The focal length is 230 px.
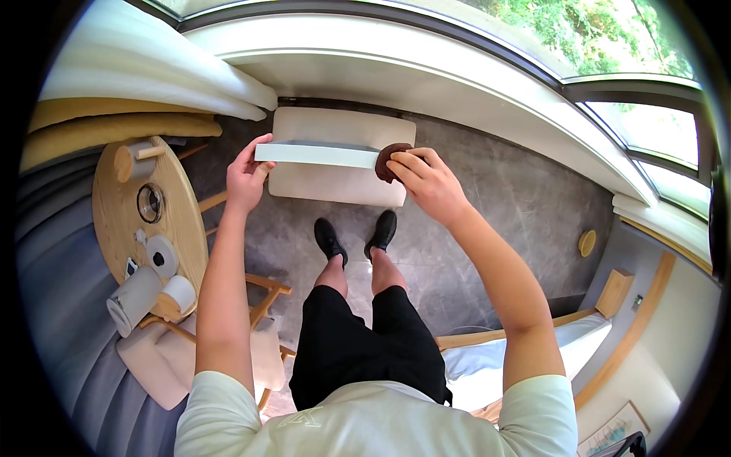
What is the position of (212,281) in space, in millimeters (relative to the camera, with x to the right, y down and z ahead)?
(-268, 93, 317)

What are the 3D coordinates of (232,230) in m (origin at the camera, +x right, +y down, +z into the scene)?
(-0.245, 0.008, 0.358)

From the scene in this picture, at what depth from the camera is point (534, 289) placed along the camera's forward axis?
0.287m

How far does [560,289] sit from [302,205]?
2318 millimetres

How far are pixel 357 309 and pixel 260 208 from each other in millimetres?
830

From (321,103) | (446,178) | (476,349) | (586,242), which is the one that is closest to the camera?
(446,178)

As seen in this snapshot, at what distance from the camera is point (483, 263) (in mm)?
335

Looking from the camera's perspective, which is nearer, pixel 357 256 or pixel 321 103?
pixel 321 103

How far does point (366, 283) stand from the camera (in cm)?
129.8

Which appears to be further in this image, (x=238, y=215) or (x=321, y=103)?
(x=321, y=103)

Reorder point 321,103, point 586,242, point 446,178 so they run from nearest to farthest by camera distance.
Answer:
point 446,178 → point 321,103 → point 586,242

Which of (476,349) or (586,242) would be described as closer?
(476,349)

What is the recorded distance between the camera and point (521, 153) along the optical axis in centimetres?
118.4

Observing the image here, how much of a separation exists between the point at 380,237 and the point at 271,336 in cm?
72.6

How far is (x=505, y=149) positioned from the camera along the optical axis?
3.807 feet

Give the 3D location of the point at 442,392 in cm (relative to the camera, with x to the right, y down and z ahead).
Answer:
(19.4, 45.7, 50.2)

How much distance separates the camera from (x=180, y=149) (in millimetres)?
908

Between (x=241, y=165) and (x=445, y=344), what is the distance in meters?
1.305

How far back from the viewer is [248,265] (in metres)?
1.281

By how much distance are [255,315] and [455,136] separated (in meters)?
1.362

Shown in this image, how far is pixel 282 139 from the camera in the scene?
688 millimetres

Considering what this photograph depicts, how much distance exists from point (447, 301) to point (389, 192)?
1.042 meters

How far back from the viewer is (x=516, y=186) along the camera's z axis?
1.248 m
